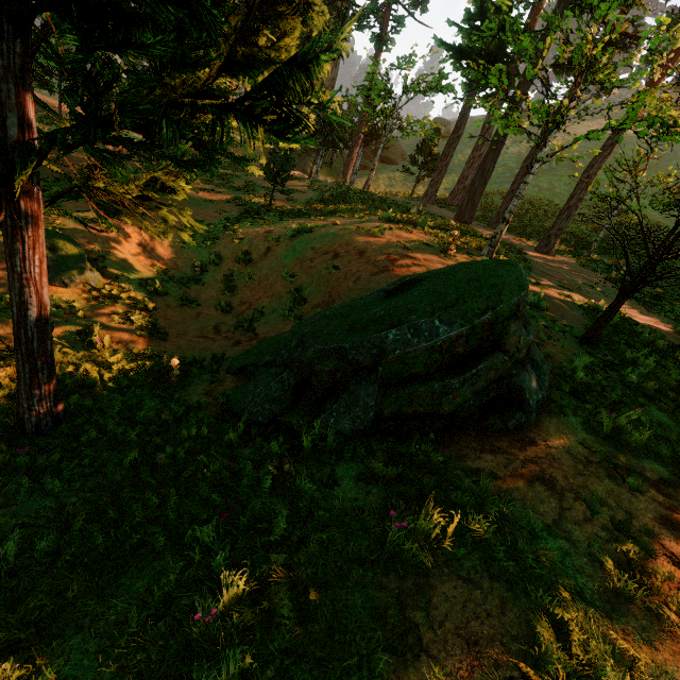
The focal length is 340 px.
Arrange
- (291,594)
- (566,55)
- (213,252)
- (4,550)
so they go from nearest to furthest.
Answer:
(291,594) < (4,550) < (566,55) < (213,252)

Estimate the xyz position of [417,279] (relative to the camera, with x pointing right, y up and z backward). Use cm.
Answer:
(135, 106, -598)

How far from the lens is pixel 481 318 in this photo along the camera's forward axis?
4215 mm

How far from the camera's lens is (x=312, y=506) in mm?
4008

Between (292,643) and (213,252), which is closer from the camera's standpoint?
(292,643)

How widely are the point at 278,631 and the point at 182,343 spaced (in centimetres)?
813

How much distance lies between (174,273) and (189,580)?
11.9m

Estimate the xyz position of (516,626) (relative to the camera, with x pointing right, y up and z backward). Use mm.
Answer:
(1547, -2504, -2973)

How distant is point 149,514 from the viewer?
423cm

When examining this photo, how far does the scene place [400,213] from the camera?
18.0 m

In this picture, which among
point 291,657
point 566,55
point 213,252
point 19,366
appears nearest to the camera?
point 291,657

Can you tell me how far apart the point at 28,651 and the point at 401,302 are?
5228mm

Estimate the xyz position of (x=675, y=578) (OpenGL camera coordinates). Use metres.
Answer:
(3.38, -2.40, -3.42)

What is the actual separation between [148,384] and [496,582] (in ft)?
24.8

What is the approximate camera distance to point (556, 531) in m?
3.69

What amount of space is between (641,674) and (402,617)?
6.42ft

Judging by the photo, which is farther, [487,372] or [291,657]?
[487,372]

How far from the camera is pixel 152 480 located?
478 centimetres

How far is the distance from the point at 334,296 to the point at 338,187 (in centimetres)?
1903

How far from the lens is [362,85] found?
2203 cm

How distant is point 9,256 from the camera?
4.59 m

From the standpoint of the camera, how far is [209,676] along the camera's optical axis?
8.59 ft

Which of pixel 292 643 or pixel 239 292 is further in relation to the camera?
pixel 239 292
